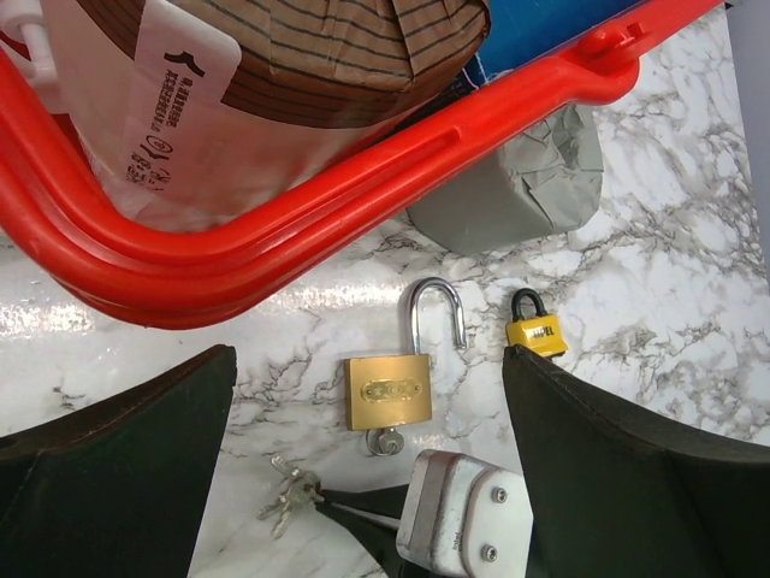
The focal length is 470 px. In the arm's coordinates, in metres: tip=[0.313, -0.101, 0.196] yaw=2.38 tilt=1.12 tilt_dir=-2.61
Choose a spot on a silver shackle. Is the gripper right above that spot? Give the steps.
Silver shackle: pixel (434, 282)
Going straight down, the gripper lands at: (238, 366)
Error right in the image ≈ 0.149 m
Error up in the image ≈ 0.068 m
Image right, in the arm's axes = (cos(yaw), sin(yaw)) = (cos(2.38), sin(2.38)) = (-0.724, 0.690)
Image up, in the arm's axes = (-sin(yaw), cos(yaw)) = (-0.690, -0.724)
Move = error right × image right + error up × image up = 0.149 × (-0.724, 0.690) + 0.068 × (-0.690, -0.724) = (-0.155, 0.054) m
Target = tip + move = (0.313, -0.101) + (-0.155, 0.054) = (0.158, -0.047) m
Length of the move = √((-0.155)² + 0.054²) = 0.164 m
Lined up (within 0.02 m)? 0.164 ≥ 0.02, so no
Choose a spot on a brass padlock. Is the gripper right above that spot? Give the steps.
Brass padlock: pixel (389, 388)
Going straight down, the gripper lands at: (238, 366)
Error right in the image ≈ 0.104 m
Error up in the image ≈ -0.014 m
Image right, in the arm's axes = (cos(yaw), sin(yaw)) = (cos(2.38), sin(2.38)) = (-0.724, 0.690)
Image up, in the arm's axes = (-sin(yaw), cos(yaw)) = (-0.690, -0.724)
Move = error right × image right + error up × image up = 0.104 × (-0.724, 0.690) + (-0.014) × (-0.690, -0.724) = (-0.066, 0.082) m
Target = tip + move = (0.313, -0.101) + (-0.066, 0.082) = (0.247, -0.019) m
Length of the move = √((-0.066)² + 0.082²) = 0.105 m
Lined up (within 0.02 m)? 0.105 ≥ 0.02, so no
